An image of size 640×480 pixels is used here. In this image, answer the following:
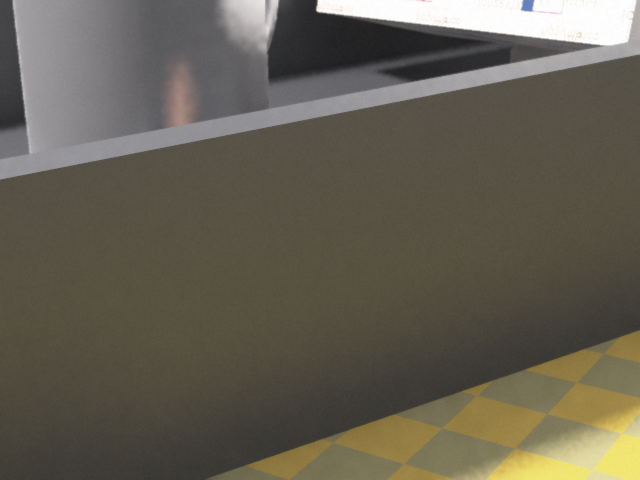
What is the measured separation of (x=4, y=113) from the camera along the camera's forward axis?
0.529 meters

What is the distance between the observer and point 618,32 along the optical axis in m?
0.421

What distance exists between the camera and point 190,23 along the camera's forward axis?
41.7 cm

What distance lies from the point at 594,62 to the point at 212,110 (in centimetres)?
16.5

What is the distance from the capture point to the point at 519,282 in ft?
1.012

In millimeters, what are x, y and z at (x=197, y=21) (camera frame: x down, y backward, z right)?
(-71, -418, -40)

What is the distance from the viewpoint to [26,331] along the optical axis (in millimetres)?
241

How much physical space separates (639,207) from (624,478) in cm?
8.0

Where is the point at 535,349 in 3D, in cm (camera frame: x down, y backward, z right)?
(2.7, -31.8, 5.4)

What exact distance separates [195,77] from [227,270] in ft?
0.573

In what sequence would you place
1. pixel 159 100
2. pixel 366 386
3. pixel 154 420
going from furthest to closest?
pixel 159 100
pixel 366 386
pixel 154 420

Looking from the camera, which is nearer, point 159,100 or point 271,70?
point 159,100

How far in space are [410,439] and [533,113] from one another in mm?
80

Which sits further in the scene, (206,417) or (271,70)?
(271,70)

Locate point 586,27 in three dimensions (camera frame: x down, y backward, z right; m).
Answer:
(-0.072, -0.434, 0.090)

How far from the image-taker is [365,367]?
0.951 ft

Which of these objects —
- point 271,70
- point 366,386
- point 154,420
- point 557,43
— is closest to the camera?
point 154,420

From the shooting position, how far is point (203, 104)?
42.9cm

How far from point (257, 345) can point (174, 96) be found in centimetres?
17.1

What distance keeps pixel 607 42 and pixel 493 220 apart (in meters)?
0.152

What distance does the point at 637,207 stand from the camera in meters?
0.323

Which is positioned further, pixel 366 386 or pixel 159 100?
pixel 159 100

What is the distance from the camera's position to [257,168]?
0.847 feet
